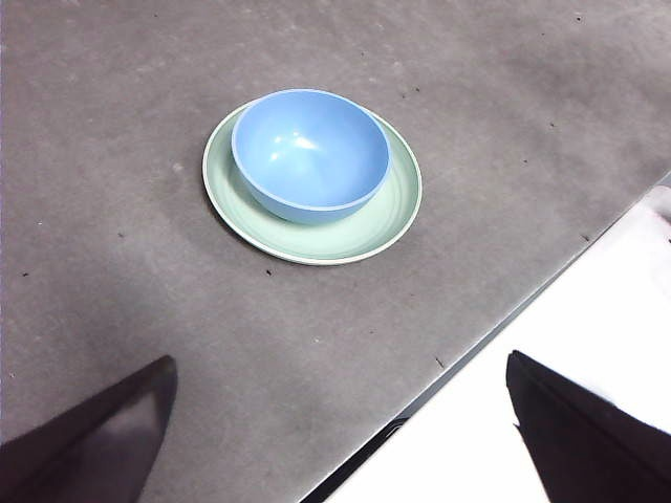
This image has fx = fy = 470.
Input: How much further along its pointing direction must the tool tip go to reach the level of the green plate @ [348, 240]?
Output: about 29.8 centimeters
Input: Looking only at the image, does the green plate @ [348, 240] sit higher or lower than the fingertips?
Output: higher
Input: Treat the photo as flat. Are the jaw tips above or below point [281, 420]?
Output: above
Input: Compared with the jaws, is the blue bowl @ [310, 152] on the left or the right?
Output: left
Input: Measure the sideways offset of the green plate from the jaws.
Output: right: 0.4 centimeters
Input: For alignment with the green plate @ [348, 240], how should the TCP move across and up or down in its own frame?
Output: right: 0.4 centimeters and down: 6.9 centimeters
